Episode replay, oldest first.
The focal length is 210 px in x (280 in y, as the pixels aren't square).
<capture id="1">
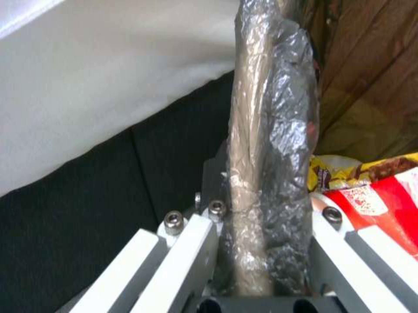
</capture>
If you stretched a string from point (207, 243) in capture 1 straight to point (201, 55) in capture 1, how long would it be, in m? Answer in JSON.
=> {"value_m": 0.126}
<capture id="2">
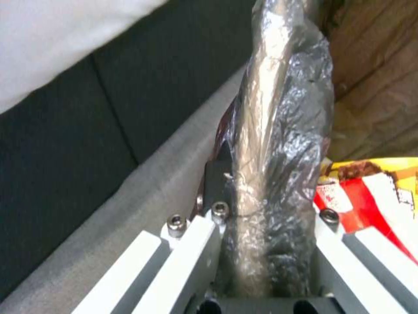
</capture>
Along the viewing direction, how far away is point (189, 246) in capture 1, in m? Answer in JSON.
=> {"value_m": 0.083}
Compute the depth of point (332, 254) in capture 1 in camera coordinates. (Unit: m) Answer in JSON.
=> {"value_m": 0.075}
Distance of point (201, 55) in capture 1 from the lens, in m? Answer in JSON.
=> {"value_m": 0.175}
